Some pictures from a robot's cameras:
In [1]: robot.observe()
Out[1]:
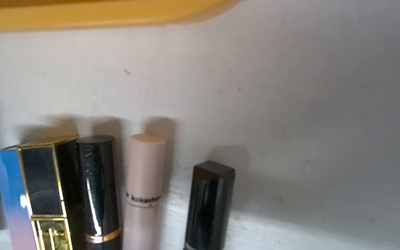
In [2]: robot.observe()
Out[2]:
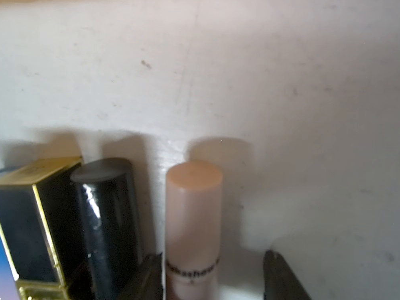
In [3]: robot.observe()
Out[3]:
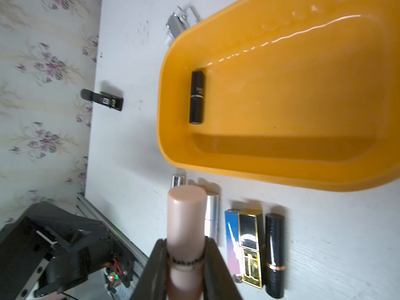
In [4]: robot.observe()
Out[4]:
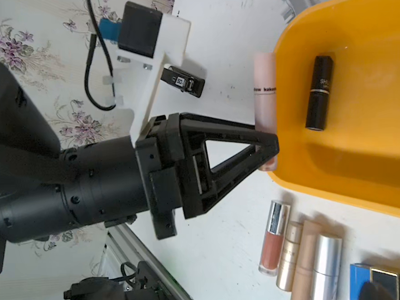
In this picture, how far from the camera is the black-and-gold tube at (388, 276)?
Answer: 0.230 m
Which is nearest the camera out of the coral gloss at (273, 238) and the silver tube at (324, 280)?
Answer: the silver tube
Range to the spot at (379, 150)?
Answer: 0.263 m
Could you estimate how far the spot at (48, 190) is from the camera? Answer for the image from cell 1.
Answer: 0.130 m
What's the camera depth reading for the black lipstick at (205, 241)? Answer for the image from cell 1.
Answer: 0.127 m
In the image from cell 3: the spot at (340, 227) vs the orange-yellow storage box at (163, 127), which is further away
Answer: the orange-yellow storage box at (163, 127)
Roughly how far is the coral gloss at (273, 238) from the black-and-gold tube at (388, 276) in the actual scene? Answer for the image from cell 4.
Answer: 0.125 m
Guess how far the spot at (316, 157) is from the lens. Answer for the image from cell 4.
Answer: 0.319 m
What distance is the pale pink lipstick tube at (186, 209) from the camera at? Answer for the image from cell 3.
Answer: 0.075 m
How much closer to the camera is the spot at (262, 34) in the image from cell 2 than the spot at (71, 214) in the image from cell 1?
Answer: 0.057 m
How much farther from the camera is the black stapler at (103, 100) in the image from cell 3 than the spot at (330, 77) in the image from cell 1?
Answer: 0.300 m
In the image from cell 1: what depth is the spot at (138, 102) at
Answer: 0.140 m
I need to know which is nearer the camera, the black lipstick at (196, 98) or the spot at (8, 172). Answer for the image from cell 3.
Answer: the black lipstick at (196, 98)
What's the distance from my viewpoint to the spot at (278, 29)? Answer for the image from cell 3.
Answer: 0.209 m
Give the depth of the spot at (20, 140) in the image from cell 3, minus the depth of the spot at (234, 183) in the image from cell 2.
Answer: 0.386 m
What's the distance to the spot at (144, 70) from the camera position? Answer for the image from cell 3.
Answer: 0.387 m
